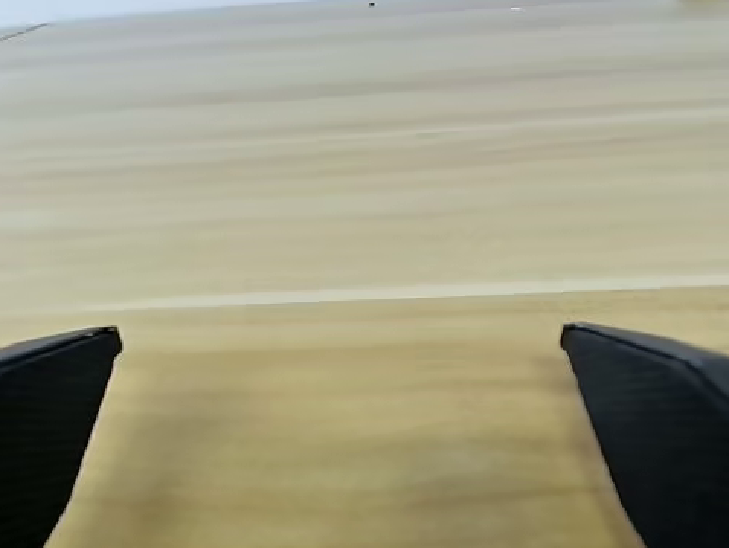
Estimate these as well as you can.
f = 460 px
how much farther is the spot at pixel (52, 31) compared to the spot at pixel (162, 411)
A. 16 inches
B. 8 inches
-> A. 16 inches
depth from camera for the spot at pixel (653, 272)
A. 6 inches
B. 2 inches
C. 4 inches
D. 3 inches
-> A. 6 inches
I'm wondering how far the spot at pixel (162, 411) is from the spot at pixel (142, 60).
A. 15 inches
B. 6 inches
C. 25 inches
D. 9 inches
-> A. 15 inches
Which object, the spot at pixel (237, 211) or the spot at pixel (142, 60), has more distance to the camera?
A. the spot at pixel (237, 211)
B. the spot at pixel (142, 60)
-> B. the spot at pixel (142, 60)
